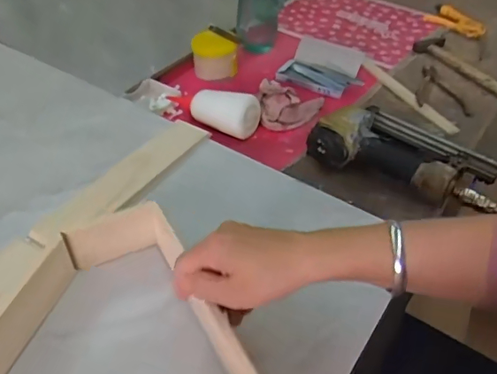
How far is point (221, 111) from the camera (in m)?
0.727
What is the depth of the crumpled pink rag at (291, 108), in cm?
76.6
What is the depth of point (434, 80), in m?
0.864
